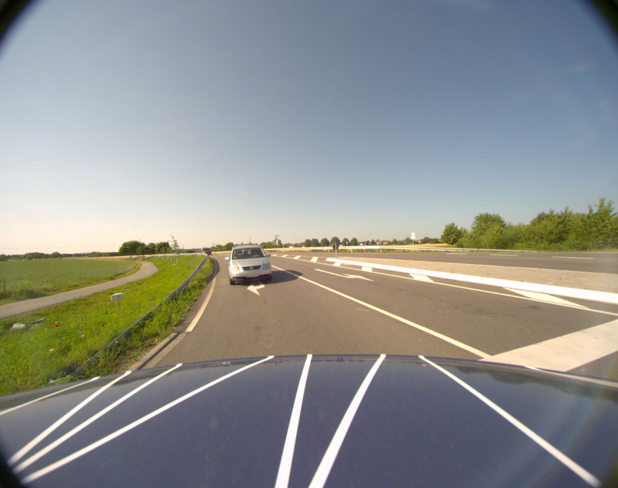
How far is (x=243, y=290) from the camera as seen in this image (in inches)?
331

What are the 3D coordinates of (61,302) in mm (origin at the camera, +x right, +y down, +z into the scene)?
(-12413, 2804, 10827)

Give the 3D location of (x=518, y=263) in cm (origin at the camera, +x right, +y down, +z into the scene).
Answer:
(1124, 90, 1174)

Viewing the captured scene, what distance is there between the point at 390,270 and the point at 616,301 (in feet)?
22.0

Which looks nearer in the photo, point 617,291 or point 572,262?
point 617,291

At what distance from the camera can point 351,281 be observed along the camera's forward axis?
903 cm

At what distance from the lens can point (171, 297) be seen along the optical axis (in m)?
6.75

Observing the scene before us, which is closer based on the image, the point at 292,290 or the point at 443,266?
the point at 292,290

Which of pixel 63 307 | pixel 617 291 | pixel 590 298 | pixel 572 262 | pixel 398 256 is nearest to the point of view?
pixel 590 298

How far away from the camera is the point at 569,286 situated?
5.93 meters

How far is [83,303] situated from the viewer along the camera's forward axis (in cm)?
1046

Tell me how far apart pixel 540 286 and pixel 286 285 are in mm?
7807

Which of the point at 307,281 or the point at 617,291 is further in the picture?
the point at 307,281

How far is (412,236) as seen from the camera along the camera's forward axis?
33816 mm

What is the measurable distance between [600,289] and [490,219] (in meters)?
66.5

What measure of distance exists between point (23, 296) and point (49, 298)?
127 centimetres

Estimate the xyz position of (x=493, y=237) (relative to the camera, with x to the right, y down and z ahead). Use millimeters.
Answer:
(24550, -1225, 29128)

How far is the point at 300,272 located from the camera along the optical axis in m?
12.6

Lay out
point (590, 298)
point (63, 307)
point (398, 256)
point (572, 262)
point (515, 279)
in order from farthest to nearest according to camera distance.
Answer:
point (398, 256), point (572, 262), point (63, 307), point (515, 279), point (590, 298)

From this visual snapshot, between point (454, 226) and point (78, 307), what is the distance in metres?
40.8

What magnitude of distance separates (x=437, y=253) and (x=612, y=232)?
63.1ft

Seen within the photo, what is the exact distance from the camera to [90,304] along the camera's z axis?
1009 cm

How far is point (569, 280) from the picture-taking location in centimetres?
667
